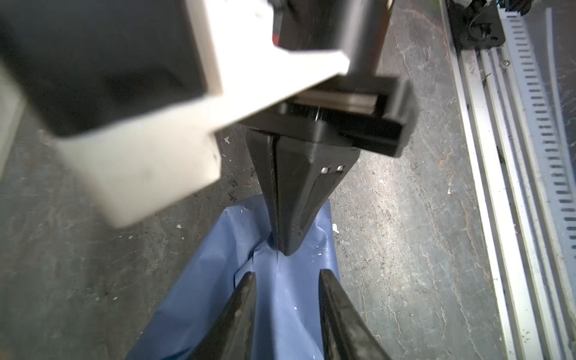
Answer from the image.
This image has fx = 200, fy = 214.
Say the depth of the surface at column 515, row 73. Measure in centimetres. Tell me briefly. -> 31.1 cm or so.
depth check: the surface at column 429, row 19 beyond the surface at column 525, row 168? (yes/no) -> yes
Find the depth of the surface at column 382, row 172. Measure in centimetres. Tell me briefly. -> Roughly 28.6 cm from the viewpoint.
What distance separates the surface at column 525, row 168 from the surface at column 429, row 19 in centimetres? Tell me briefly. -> 26.1 cm
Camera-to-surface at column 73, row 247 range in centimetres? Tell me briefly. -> Looks like 28.0 cm.
